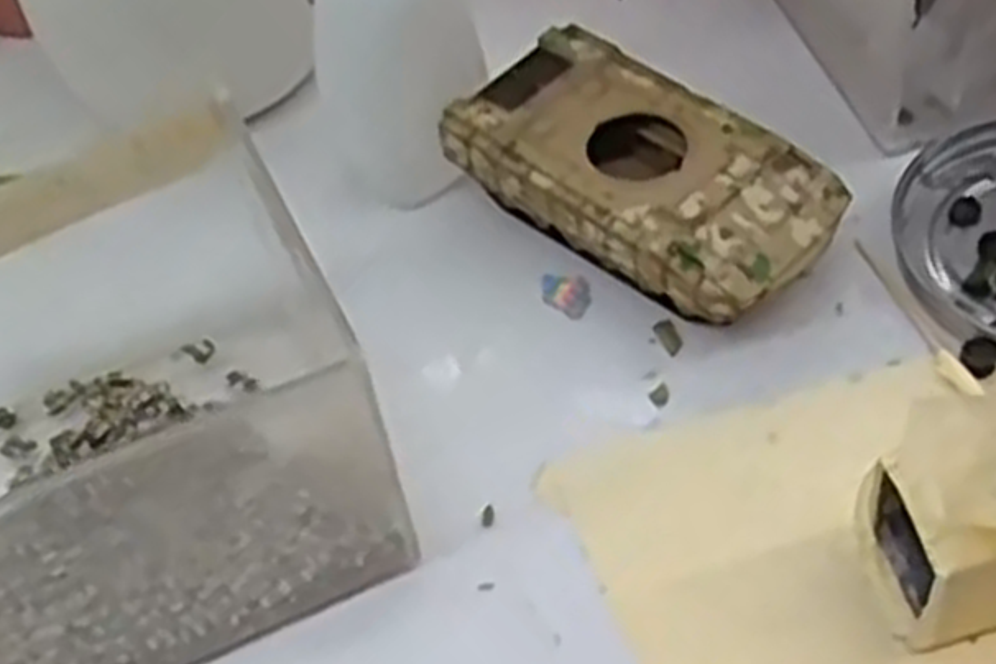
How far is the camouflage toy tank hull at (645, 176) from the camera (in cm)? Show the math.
Opposite edges: (491, 81), (807, 271)
True span ≈ 9.2 cm
Apparent span = sqrt((807 - 491)^2 + (271 - 81)^2) = 369 px
Focal length ≈ 1320 px
Depth = focal length * true span / apparent span = 1320 * 9.2 / 369 = 32.9 cm
